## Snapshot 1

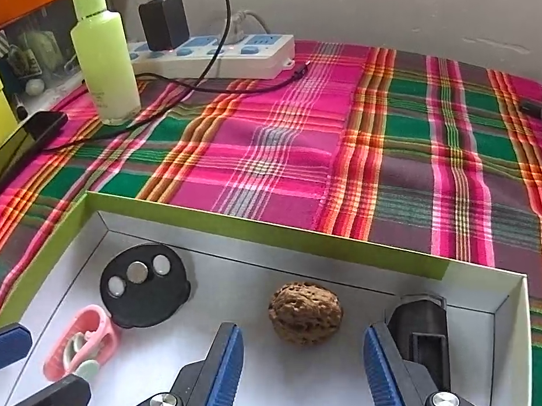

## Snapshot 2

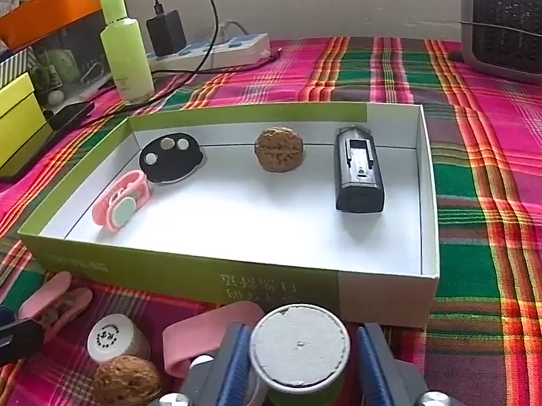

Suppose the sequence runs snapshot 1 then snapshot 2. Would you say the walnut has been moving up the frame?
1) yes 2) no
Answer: 1) yes
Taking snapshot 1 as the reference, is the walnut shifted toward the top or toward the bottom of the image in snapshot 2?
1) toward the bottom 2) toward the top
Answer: 2) toward the top
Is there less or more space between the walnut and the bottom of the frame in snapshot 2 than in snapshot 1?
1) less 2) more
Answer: 2) more
